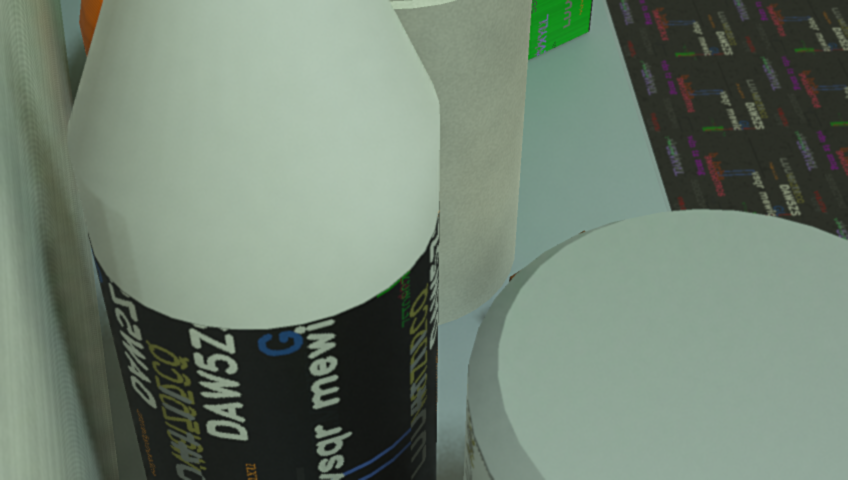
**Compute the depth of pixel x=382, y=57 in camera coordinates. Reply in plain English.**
Depth: 0.175 meters.

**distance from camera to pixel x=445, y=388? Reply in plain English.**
Roughly 0.313 meters from the viewpoint.

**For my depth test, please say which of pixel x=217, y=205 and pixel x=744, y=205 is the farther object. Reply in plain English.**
Pixel x=744, y=205 is further.

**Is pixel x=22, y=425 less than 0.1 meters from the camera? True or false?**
false

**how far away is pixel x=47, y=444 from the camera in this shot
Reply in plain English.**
It's 0.169 meters away.

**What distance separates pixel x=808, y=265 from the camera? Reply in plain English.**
Approximately 0.186 meters.

